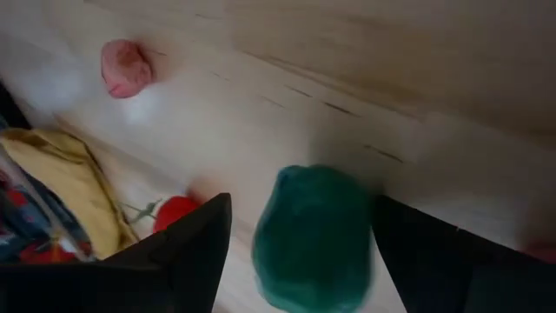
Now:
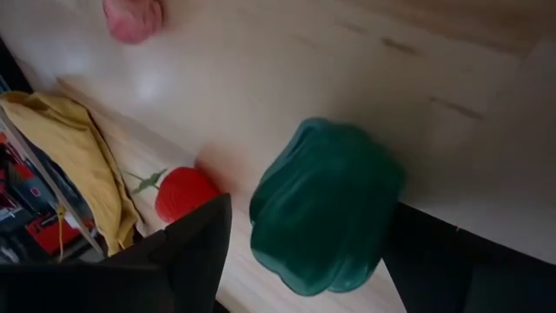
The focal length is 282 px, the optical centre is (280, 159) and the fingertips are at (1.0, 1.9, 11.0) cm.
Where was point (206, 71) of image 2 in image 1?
[190, 118]
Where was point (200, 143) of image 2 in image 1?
[190, 174]
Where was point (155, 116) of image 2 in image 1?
[147, 151]
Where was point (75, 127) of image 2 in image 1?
[73, 161]
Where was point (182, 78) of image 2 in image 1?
[170, 122]
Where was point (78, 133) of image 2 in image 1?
[76, 166]
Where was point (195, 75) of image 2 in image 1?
[182, 120]
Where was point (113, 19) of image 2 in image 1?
[111, 83]
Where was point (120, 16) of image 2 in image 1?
[116, 80]
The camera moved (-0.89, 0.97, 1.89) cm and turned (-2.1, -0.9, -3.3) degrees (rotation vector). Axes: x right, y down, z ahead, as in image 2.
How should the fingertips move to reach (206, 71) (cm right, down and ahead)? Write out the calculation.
Match in image 1: (190, 118)
Lens distortion: small
With the camera's turn undone = (190, 118) rotated by (2.1, 0.9, 3.3) degrees = (197, 103)
Disparity in y = 103 - 71 = 32 px
Pixels from centre = 103 - 159 = -56 px
Depth = (focal length * move down - pixels from centre * move ahead) / disparity = (282 * 0.97 - (-56) * 1.89) / 32 = (273.54 - (-105.84)) / 32 = 379.38 / 32 = 11.9 cm
Right of the camera = (x - centre x) * depth / focal length = (206 - 280) * 11.9 / 282 = -3.1 cm
Down from the camera = (y - centre y) * depth / focal length = (71 - 159) * 11.9 / 282 = -3.7 cm
Offset = (right, down, depth) - fingertips = (-3.1, -3.7, 11.9) - (1.0, 1.9, 11.0) = (-4.1, -5.6, 0.9) cm
Between the fingers? no
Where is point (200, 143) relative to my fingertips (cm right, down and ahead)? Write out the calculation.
Match in image 1: (190, 174)
Lens distortion: small
With the camera's turn undone = (190, 174) rotated by (2.1, 0.9, 3.3) degrees = (195, 159)
Disparity in y = 159 - 143 = 16 px
Pixels from centre = 159 - 159 = 0 px
Depth = (focal length * move down - pixels from centre * move ahead) / disparity = (282 * 0.97 - 0 * 1.89) / 16 = (273.54 - 0) / 16 = 273.54 / 16 = 17.1 cm
Right of the camera = (x - centre x) * depth / focal length = (200 - 280) * 17.1 / 282 = -4.9 cm
Down from the camera = (y - centre y) * depth / focal length = (143 - 159) * 17.1 / 282 = -1.0 cm
Offset = (right, down, depth) - fingertips = (-4.9, -1.0, 17.1) - (1.0, 1.9, 11.0) = (-5.9, -2.9, 6.1) cm
Between the fingers? no
